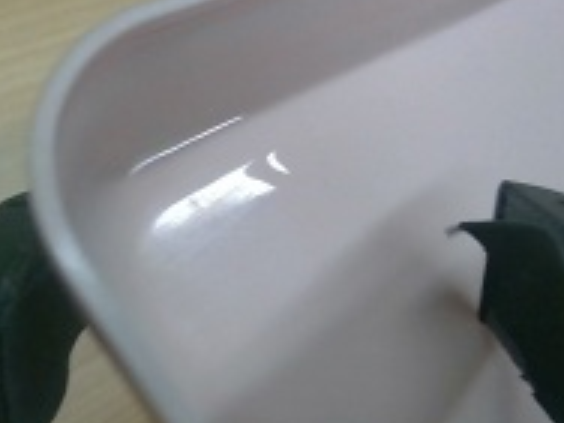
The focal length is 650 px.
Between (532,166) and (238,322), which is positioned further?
(532,166)

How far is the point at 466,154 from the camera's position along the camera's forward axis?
0.517 feet

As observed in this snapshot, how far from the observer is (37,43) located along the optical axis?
217mm

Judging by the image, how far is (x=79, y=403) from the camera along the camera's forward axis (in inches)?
6.68

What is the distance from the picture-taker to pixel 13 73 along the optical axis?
20.8cm

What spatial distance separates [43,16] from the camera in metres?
0.223

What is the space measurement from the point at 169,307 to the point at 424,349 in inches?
2.02

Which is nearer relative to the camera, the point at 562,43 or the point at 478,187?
the point at 478,187

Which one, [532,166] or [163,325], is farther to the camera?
[532,166]

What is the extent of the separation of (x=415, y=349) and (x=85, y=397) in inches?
3.70

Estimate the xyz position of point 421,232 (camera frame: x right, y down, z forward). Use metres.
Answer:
(0.029, 0.005, 0.140)

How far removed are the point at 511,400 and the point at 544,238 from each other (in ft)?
0.160

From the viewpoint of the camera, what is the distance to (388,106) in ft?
0.504

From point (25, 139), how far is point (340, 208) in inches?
4.52

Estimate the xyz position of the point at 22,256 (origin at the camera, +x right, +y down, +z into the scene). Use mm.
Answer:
(-33, 6, 80)

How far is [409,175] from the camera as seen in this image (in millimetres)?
146

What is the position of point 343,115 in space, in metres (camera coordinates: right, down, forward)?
(0.013, -0.021, 0.146)

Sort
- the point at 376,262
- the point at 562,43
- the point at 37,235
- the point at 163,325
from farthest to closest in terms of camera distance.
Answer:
1. the point at 562,43
2. the point at 376,262
3. the point at 163,325
4. the point at 37,235

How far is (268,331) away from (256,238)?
18mm

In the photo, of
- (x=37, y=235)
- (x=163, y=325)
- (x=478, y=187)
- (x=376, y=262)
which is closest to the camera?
(x=37, y=235)

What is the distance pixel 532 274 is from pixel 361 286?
0.037 metres

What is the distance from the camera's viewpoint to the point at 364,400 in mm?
117

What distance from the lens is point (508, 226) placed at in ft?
0.346
